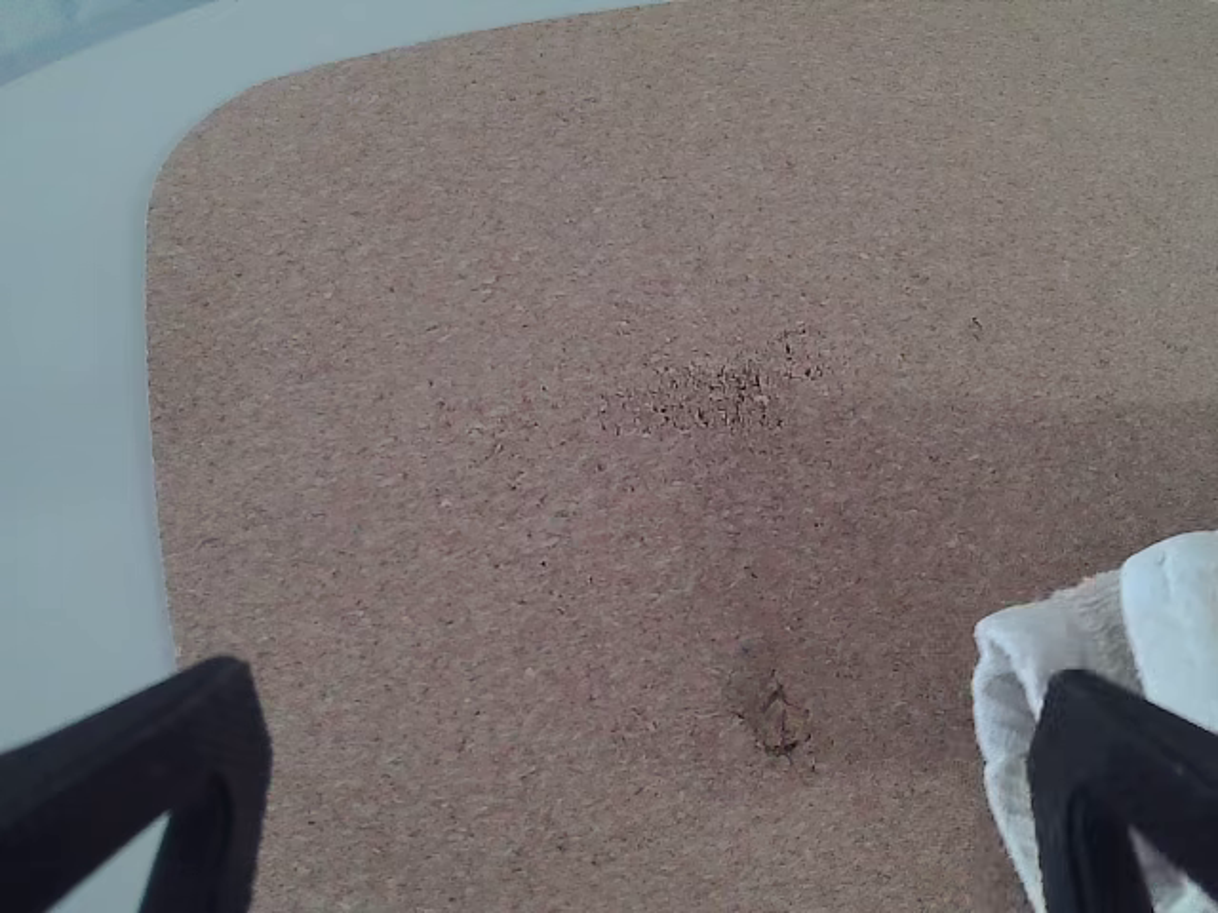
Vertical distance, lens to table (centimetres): 20.7
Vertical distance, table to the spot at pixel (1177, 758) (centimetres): 14.3
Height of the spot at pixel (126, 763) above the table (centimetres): 13.8
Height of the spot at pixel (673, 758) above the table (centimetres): 0.0
